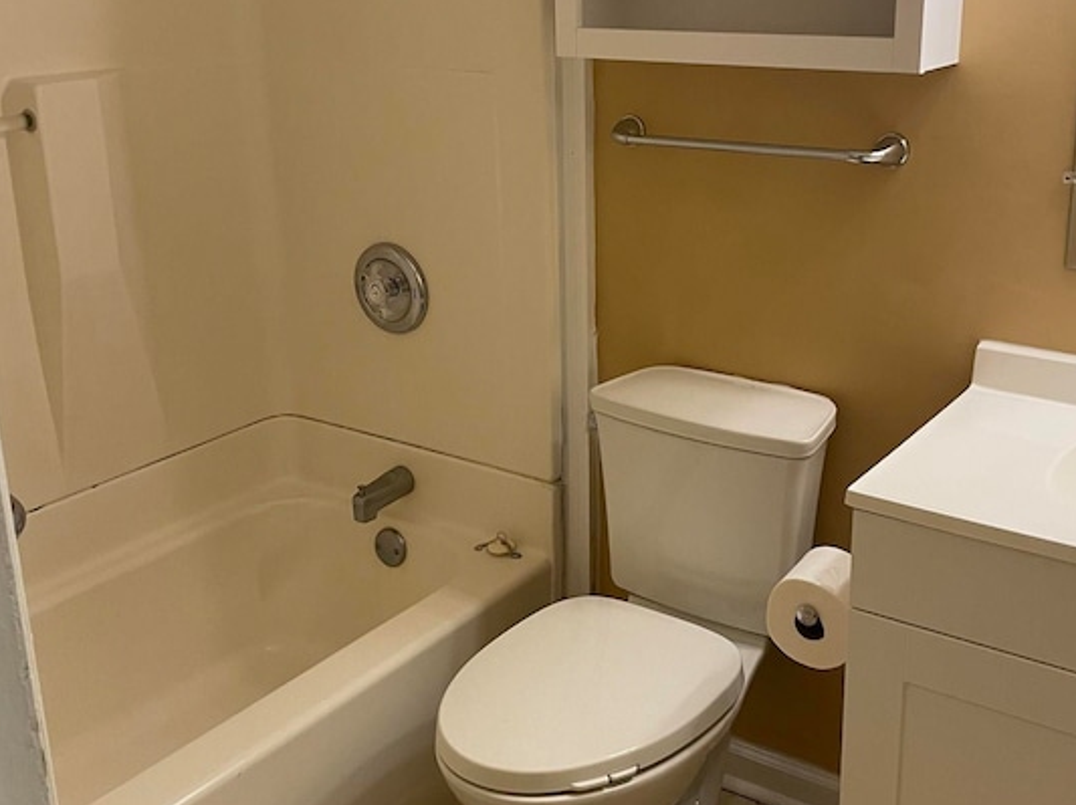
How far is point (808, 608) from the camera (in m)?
1.72
